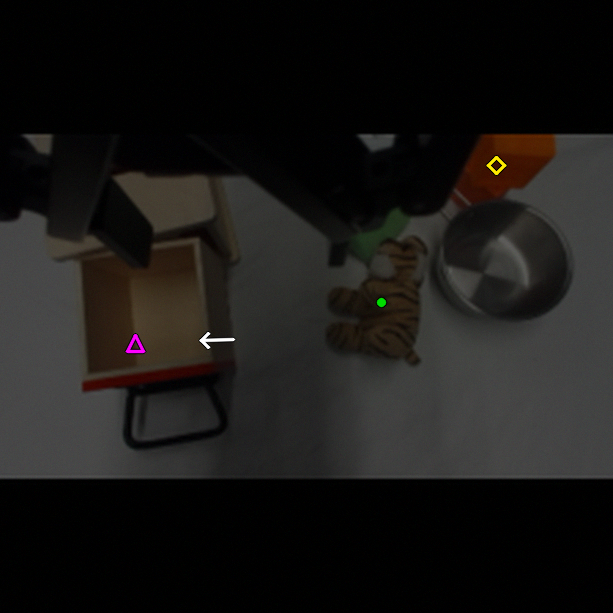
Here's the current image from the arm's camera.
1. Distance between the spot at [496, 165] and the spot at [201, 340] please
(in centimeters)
36.1 centimeters
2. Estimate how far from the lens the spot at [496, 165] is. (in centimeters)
33.1 centimeters
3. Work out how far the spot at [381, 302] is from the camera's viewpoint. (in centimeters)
31.9 centimeters
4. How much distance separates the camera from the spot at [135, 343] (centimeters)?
37.4 centimeters
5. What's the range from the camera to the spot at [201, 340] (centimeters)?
37.4 centimeters
